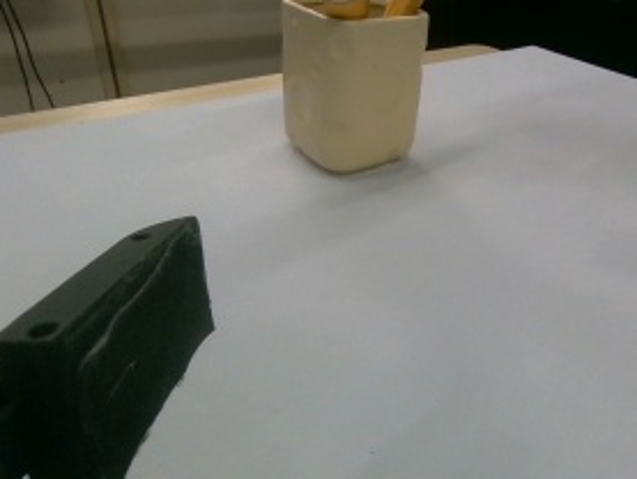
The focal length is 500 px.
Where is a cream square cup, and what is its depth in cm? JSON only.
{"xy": [352, 58], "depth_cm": 31.0}
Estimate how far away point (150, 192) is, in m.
0.321
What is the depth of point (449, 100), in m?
0.512
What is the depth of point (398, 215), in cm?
32.3
